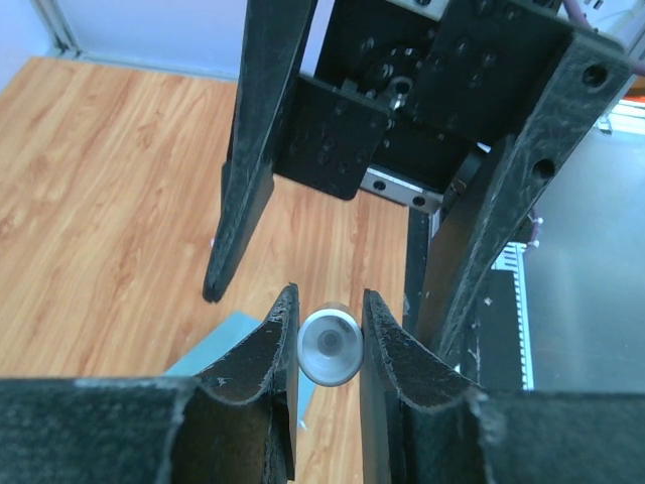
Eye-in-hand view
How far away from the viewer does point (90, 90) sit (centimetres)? 76.6 centimetres
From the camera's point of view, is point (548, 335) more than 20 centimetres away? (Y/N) Y
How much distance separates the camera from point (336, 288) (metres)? 0.571 metres
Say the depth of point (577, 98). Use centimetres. 13.6 centimetres
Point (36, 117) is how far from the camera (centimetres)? 72.5 centimetres
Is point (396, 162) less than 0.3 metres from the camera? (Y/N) Y
